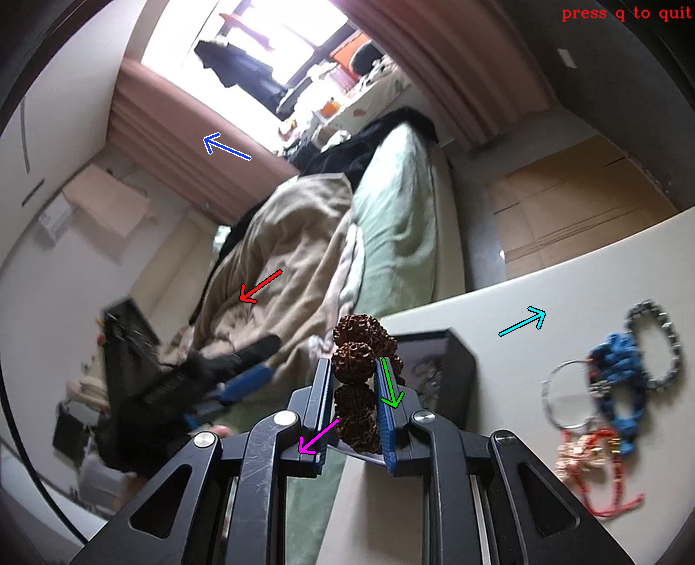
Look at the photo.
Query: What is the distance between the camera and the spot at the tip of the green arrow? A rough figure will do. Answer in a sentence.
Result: That's 8cm.
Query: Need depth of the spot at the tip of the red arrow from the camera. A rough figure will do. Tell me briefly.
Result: Looks like 76cm.
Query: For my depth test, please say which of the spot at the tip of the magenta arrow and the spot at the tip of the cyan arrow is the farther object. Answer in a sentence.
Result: The spot at the tip of the cyan arrow is more distant.
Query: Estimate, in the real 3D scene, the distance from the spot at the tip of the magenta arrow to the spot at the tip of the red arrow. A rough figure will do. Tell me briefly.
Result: Around 77cm.
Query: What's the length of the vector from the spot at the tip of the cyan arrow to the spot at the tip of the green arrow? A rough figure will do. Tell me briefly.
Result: Best guess: 19cm.
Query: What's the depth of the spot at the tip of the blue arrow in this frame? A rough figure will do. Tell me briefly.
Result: Roughly 147cm.
